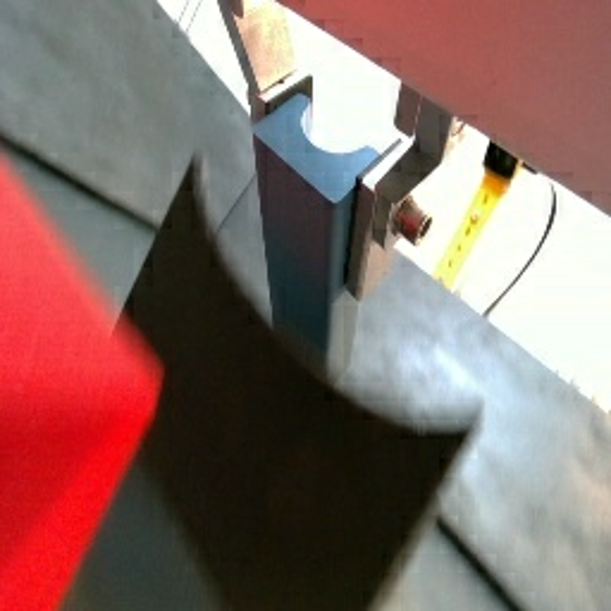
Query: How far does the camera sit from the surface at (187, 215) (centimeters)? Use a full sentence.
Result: Measured from the camera, the surface at (187, 215) is 13.9 cm away.
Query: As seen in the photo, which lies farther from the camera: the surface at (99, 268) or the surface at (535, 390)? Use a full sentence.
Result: Checking the surface at (99, 268) against the surface at (535, 390), the farther from the camera turns out to be the surface at (535, 390).
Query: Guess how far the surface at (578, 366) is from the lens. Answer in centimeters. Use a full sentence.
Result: From the viewpoint of this photo, the surface at (578, 366) is 55.7 cm away.
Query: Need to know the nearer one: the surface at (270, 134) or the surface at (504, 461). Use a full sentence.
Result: Looking at the surface at (270, 134) and the surface at (504, 461), the camera sits closer to the surface at (270, 134).
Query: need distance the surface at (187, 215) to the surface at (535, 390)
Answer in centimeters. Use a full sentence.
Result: The surface at (535, 390) lies at a distance from the surface at (187, 215) of about 36.0 cm.
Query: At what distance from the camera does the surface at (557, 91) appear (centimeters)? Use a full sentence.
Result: The photo places the surface at (557, 91) at a depth of 5.8 cm.
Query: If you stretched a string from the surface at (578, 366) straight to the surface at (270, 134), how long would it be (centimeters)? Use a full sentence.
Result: From the surface at (578, 366) to the surface at (270, 134) it is 62.2 cm.
